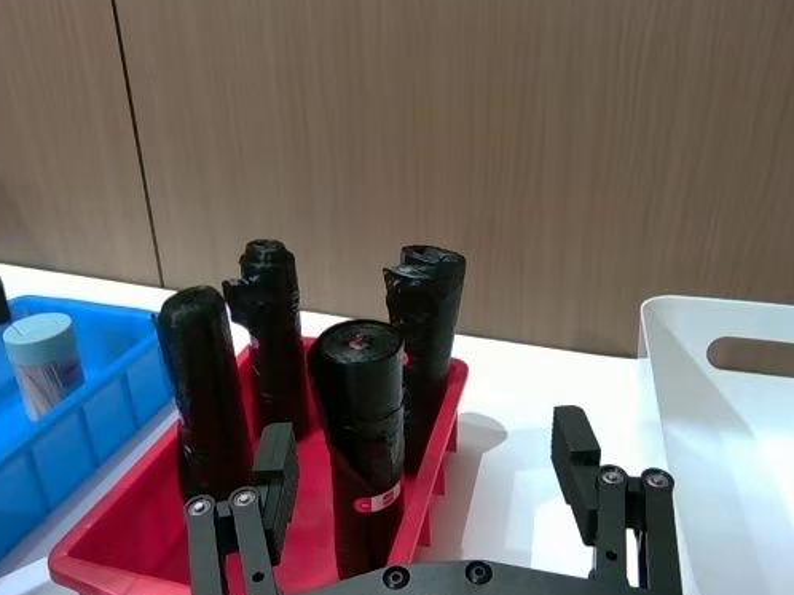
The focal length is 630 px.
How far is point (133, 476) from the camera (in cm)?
36.6
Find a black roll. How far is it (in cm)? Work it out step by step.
Location: (195, 338)
Endpoints: (176, 398), (238, 388)
Span in pixels = sqrt((238 - 176)^2 + (398 - 388)^2) = 63 px
Actual span: about 3.6 cm
Distance from the camera = focal length * actual span / span in pixels = 630 * 3.6 / 63 = 36.0 cm
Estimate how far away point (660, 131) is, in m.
0.534
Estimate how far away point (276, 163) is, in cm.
66.1
